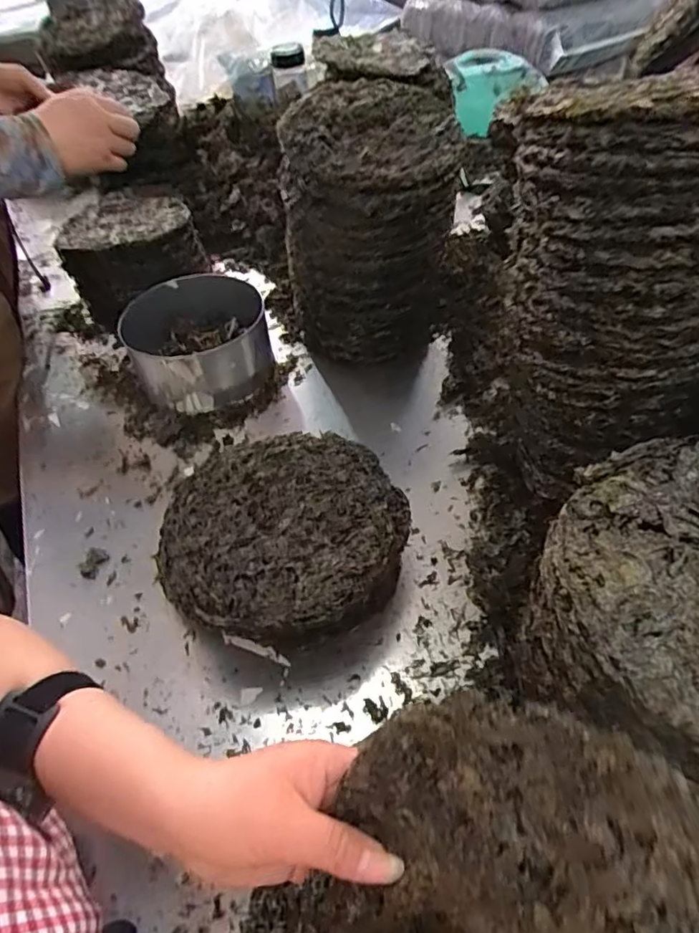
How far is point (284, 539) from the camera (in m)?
0.473
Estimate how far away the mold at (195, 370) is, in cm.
77.2
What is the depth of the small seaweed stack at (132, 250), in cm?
89.2
